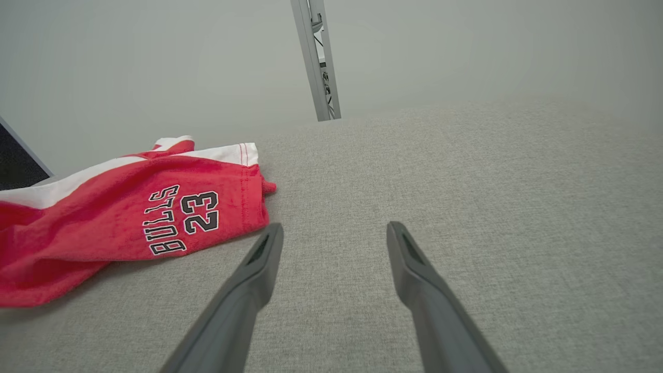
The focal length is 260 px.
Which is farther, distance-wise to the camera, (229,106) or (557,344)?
(229,106)

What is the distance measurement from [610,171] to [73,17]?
3.268ft

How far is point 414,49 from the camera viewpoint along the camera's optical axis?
59.4cm

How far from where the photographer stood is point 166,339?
16.2 cm

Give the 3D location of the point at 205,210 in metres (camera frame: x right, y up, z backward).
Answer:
(-0.104, -0.021, -0.212)

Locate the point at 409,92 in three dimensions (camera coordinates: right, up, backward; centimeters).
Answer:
(20.3, 23.6, -65.2)

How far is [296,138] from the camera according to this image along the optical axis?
14.20 inches

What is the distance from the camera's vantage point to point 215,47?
606mm

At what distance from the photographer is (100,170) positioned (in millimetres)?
232

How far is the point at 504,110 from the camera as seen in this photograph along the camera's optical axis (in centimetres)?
34.2

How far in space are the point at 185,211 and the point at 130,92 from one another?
0.669 meters

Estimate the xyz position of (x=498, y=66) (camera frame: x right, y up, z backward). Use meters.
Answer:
(0.403, 0.284, -0.602)

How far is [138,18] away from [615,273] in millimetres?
866

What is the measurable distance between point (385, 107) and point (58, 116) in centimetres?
93.0

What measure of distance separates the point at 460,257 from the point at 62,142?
1089 mm

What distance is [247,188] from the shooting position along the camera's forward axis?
220 mm

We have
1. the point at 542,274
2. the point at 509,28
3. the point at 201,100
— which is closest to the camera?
the point at 542,274

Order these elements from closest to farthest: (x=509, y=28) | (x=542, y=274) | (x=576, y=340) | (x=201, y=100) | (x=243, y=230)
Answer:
(x=576, y=340) < (x=542, y=274) < (x=243, y=230) < (x=509, y=28) < (x=201, y=100)

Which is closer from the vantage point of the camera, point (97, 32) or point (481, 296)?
point (481, 296)

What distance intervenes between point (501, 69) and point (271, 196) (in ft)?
2.147

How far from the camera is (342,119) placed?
1.287ft

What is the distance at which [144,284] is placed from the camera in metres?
0.197

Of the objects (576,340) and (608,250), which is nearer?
(576,340)
